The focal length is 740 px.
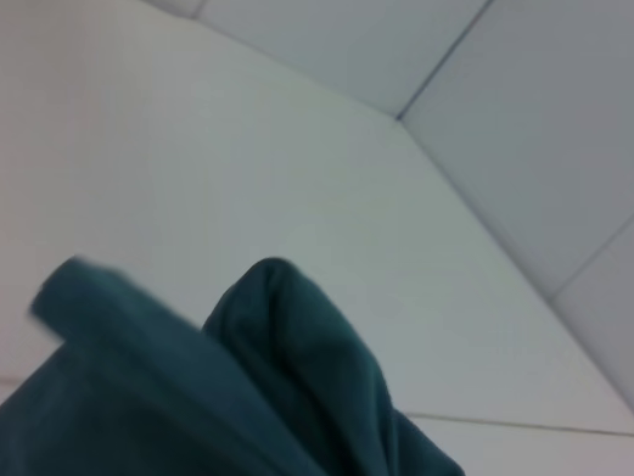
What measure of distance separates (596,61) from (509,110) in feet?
0.425

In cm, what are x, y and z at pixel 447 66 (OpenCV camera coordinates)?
(19.8, -26.2, 113.7)

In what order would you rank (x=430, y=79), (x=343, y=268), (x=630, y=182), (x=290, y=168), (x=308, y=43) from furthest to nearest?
(x=430, y=79) > (x=308, y=43) > (x=630, y=182) > (x=290, y=168) > (x=343, y=268)

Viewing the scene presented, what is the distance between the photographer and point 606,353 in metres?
0.871

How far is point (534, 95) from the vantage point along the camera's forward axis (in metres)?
1.015

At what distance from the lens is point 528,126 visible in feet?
3.321

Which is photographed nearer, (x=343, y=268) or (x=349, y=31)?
(x=343, y=268)

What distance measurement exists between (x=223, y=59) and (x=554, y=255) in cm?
47.8

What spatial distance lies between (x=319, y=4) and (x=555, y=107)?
34.0 cm

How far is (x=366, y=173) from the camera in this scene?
893 millimetres

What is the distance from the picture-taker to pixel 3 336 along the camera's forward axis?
364mm

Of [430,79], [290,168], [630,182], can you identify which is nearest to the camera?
[290,168]

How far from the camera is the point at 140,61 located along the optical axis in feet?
2.404

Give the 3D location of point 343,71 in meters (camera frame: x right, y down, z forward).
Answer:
(0.039, -0.242, 1.074)

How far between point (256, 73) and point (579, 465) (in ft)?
1.879

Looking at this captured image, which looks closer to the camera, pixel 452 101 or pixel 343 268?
pixel 343 268

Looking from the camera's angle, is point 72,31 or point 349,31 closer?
point 72,31

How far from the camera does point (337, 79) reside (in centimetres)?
107.9

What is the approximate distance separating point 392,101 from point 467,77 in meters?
0.120

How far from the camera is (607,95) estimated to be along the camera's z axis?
0.938 metres

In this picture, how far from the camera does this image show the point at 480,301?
801mm

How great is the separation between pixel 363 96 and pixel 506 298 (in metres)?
0.414

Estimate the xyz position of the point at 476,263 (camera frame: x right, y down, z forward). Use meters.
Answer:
(0.189, 0.030, 0.888)
